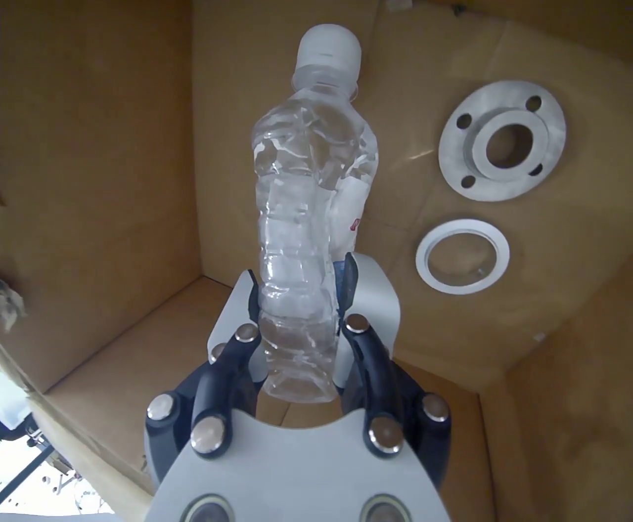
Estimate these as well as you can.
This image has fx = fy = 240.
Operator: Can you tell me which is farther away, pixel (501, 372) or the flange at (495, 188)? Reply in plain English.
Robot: Pixel (501, 372) is deeper.
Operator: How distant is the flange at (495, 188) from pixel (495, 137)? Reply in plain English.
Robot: Roughly 1.0 inches in a straight line.
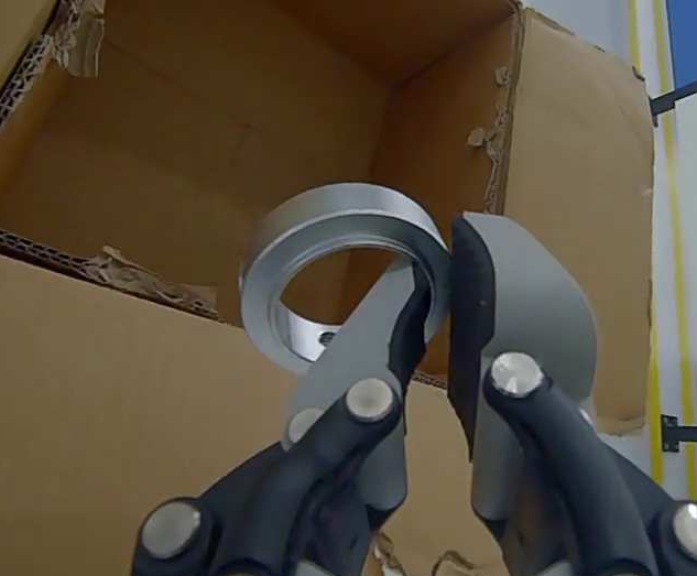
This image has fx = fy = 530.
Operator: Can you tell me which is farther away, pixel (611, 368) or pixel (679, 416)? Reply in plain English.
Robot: Pixel (679, 416) is deeper.
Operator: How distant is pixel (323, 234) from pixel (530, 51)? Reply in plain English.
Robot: Roughly 11.6 inches in a straight line.
